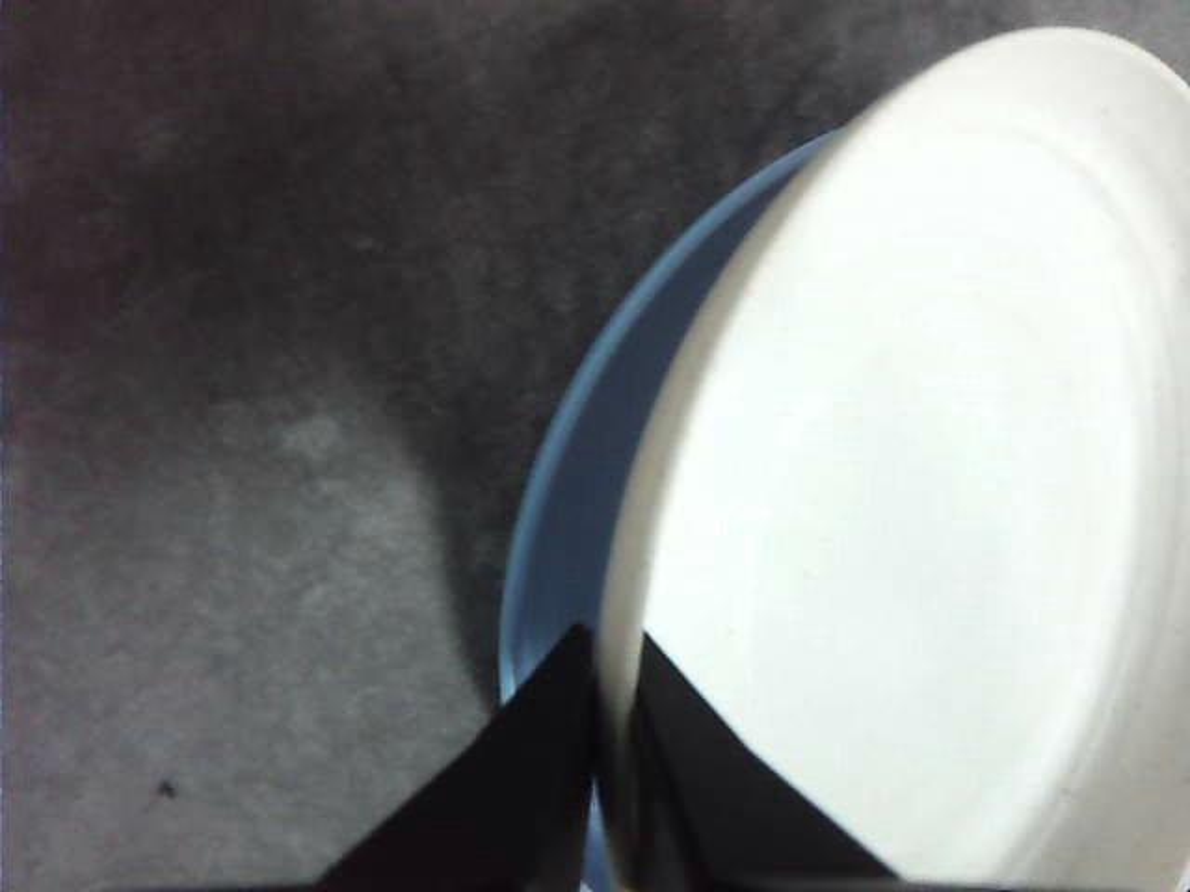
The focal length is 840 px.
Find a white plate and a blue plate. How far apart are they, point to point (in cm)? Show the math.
White plate: at (902, 530), depth ~ 15.7 cm
Blue plate: at (564, 530), depth ~ 16.1 cm
Difference across the image ~ 6.3 cm
Depth difference = 16.1 - 15.7 = 0.4 cm
Distance = sqrt(difference across the image**2 + depth difference**2) = sqrt(6.3**2 + 0.4**2) = 6.3 cm
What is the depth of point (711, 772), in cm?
8.1
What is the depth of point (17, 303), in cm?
12.7
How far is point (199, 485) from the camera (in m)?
0.145
